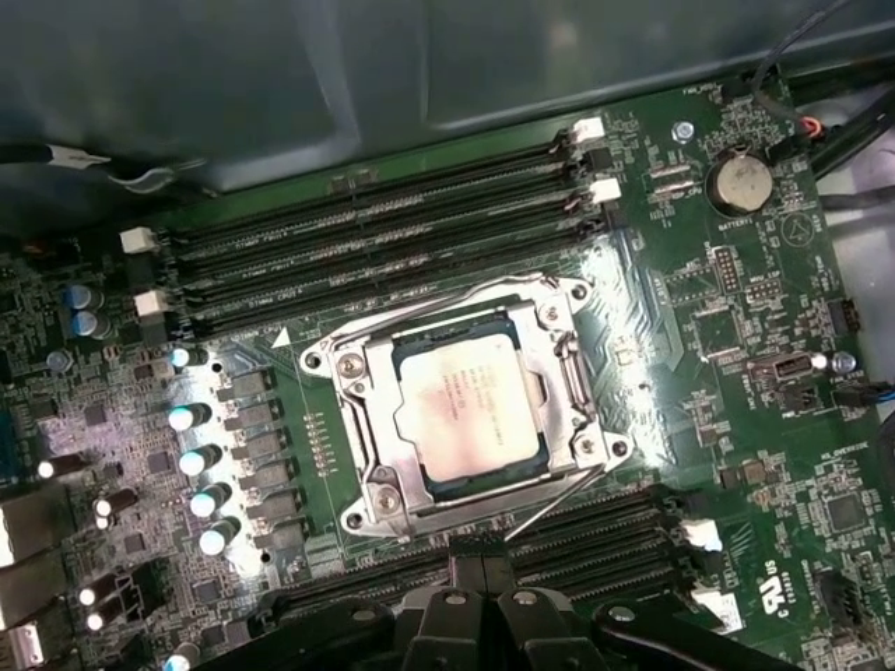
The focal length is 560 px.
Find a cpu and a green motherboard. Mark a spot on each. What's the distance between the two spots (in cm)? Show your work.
Cpu: at (464, 406), depth: about 18.2 cm
Green motherboard: at (727, 322), depth: about 19.6 cm
Gap in the image plane: about 9.8 cm
Depth gap = 19.6 - 18.2 = 1.4 cm
Distance = sqrt(gap in the image plane^2 + depth gap^2) = sqrt(9.8^2 + 1.4^2) = 9.9 cm
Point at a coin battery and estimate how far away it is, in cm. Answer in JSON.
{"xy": [737, 181], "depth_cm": 19.2}
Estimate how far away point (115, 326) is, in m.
0.18
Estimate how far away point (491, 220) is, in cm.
18.9
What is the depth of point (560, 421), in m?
0.18
